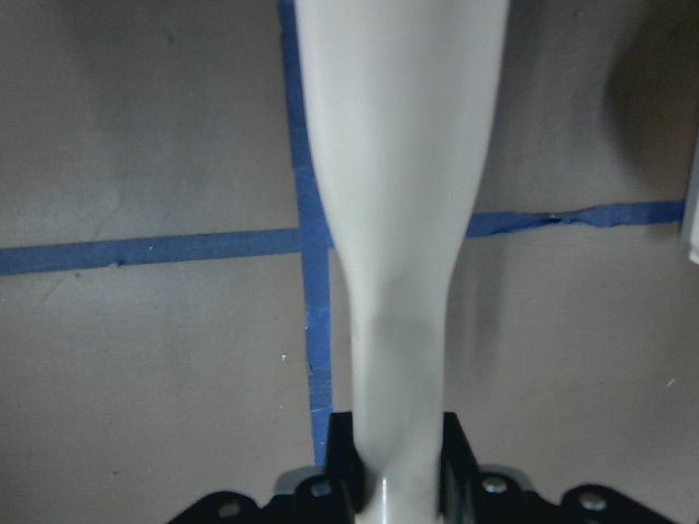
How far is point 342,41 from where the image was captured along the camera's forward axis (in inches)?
4.57

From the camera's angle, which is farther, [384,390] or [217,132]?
[217,132]

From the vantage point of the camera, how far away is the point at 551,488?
10.91 inches

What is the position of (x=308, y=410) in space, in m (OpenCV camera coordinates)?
(-0.018, 0.066, 0.226)

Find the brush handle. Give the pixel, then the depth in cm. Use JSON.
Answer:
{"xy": [400, 274], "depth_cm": 12.8}

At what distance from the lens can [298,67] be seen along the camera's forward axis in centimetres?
15.7

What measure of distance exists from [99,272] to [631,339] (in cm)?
22.6

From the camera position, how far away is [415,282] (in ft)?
0.422

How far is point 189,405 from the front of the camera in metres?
0.215

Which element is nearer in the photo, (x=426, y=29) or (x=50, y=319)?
(x=426, y=29)

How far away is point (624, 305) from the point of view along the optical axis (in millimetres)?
222

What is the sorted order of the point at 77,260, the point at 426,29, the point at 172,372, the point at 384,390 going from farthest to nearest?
the point at 172,372 → the point at 77,260 → the point at 384,390 → the point at 426,29

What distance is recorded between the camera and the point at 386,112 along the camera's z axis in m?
0.118

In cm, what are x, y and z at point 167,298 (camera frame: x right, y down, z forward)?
(-6.7, 1.3, 18.9)

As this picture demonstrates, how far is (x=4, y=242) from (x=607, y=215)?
218 mm

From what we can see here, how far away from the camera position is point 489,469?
0.119 metres

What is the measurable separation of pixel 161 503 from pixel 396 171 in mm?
207

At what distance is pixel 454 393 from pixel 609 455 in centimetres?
10.7
